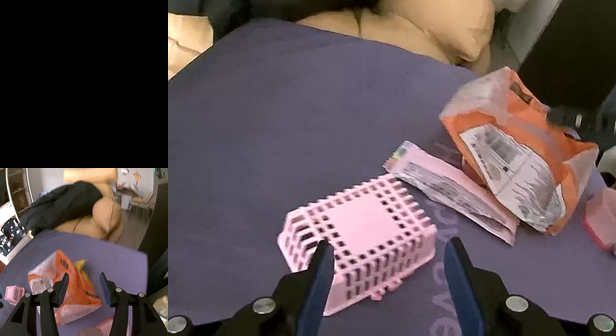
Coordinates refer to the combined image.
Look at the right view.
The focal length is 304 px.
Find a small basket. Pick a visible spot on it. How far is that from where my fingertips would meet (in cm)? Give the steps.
Where the fingertips would meet: pixel (386, 255), depth ≈ 13.1 cm
Small basket: pixel (358, 237), depth ≈ 15.2 cm
Ahead = object depth − fingertip depth = 15.2 − 13.1 = 2.1 cm
Right of the fingertips ≈ -1.4 cm
Down from the fingertips ≈ -0.3 cm
Straight-line distance = √(ahead² + right² + down²) = √(2.1² + (-1.4)² + (-0.3)²) = 2.5 cm
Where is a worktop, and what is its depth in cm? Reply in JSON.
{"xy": [202, 176], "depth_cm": 18.5}
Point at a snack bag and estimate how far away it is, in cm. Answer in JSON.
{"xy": [518, 160], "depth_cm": 24.2}
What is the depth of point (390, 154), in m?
0.254
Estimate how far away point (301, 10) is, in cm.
42.7
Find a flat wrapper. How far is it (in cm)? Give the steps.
Position in the image: (448, 188)
Edges: (393, 154), (517, 225)
Size in pixels = √((517 − 393)² + (225 − 154)²) = 143 px
True size ≈ 11.5 cm
Distance from the camera = focal length × true size ÷ size in pixels = 304 × 11.5 ÷ 143 = 24.4 cm
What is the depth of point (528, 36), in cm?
238.9
